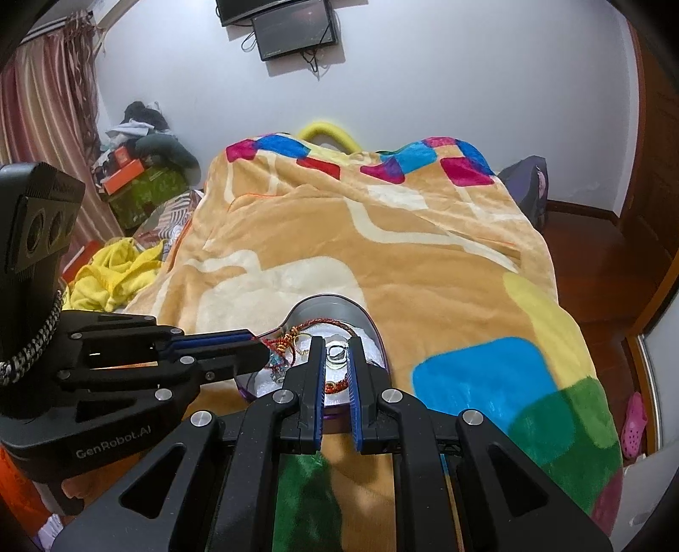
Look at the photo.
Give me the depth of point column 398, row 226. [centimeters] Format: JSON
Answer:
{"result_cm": 28.3}
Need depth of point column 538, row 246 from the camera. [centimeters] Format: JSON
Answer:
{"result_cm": 33.9}
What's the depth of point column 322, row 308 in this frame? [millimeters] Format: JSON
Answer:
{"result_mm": 194}
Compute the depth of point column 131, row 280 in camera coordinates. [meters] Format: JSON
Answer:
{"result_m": 0.473}
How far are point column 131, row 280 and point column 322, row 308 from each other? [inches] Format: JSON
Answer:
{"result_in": 20.8}
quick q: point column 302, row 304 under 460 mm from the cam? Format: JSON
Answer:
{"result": true}
